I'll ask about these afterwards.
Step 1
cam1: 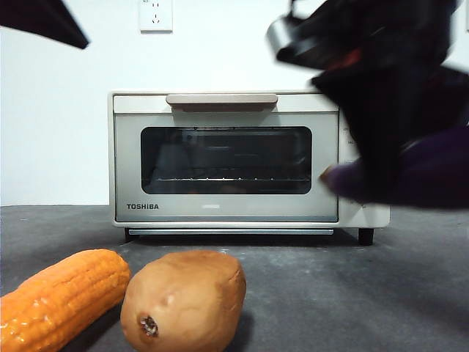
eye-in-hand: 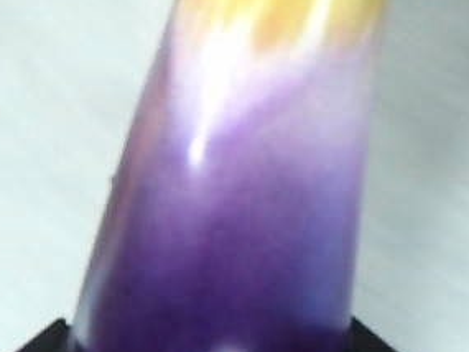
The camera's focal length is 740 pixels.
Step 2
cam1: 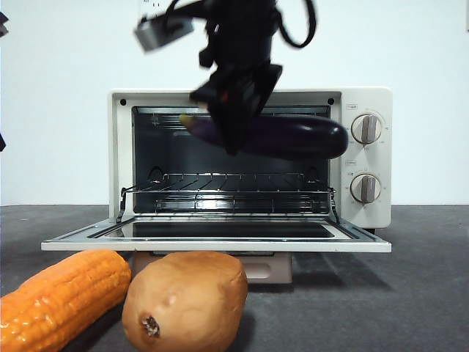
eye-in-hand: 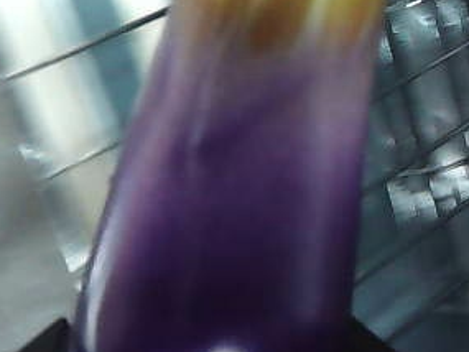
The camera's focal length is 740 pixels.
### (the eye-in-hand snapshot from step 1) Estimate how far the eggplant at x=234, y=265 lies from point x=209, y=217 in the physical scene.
6 millimeters.

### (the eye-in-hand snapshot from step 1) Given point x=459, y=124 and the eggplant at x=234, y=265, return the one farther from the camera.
Point x=459, y=124.

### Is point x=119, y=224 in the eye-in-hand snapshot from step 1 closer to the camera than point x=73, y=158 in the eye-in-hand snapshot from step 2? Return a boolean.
True

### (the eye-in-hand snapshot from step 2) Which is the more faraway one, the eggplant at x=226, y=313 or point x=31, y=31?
Point x=31, y=31.

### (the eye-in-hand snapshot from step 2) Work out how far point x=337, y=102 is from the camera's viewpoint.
90 millimeters.

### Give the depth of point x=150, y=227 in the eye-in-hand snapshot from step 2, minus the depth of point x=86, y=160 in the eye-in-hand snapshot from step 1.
-110 millimeters.

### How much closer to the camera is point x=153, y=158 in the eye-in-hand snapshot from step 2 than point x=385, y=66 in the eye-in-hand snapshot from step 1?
103 millimeters.

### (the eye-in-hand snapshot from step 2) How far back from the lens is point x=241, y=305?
88 millimeters.

